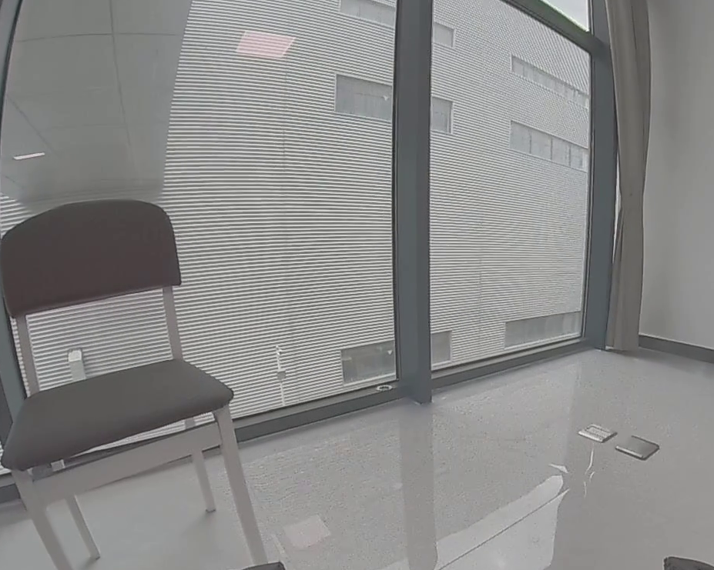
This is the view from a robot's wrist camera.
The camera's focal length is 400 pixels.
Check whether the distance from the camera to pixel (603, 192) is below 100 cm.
no
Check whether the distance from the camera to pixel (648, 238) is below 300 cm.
yes
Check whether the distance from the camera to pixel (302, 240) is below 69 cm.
no
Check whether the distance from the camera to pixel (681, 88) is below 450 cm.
yes
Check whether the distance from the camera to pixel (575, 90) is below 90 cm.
no
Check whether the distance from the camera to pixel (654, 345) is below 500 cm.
yes
